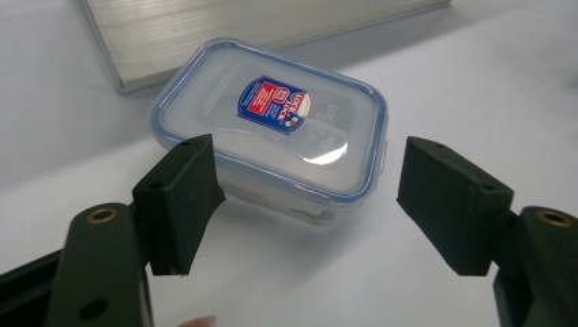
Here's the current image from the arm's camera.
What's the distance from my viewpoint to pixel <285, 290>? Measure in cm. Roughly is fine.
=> 16
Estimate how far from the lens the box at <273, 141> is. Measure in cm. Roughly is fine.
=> 16
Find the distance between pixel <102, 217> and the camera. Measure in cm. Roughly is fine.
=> 7
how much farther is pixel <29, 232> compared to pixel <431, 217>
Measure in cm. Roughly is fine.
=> 6
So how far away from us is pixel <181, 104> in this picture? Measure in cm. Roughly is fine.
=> 16
